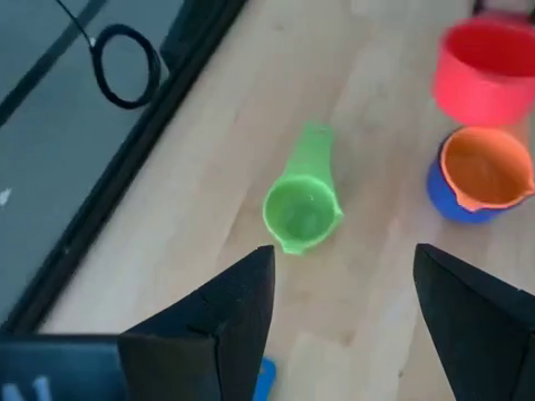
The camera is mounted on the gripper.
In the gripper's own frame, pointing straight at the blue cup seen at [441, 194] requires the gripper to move down.
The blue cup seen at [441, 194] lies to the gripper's right.
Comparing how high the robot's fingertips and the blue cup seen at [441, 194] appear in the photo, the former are lower.
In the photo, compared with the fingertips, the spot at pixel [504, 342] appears lower.
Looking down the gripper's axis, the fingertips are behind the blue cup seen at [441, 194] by 213 mm.
